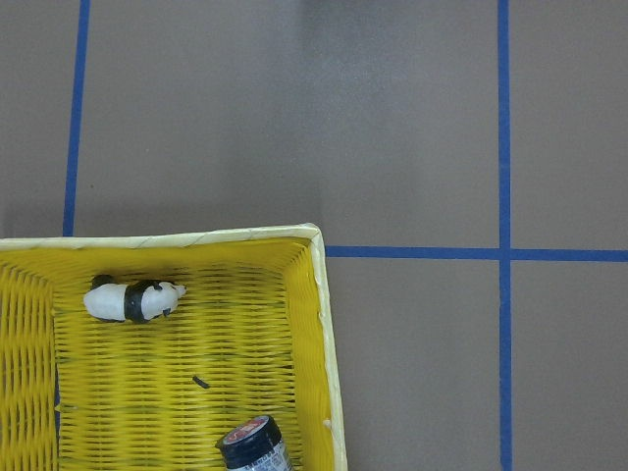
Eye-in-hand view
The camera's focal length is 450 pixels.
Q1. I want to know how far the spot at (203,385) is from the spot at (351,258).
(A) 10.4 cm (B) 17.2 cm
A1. B

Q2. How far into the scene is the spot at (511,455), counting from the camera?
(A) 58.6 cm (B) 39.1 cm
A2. B

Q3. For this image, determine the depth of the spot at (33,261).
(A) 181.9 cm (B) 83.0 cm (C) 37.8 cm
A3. C

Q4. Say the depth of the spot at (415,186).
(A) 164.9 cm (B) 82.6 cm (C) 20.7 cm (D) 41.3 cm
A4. D

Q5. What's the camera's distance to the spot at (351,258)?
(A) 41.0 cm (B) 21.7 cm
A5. A

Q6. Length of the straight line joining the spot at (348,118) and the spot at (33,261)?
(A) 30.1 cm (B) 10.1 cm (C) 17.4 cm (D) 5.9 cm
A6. A

